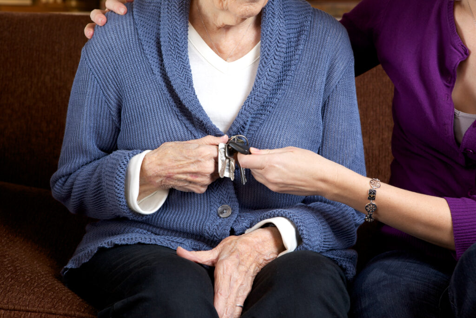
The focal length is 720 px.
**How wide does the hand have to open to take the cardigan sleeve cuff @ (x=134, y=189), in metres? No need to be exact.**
Approx. 0.09m.

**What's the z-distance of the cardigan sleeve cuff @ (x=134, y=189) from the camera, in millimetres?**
Approx. 1092mm.

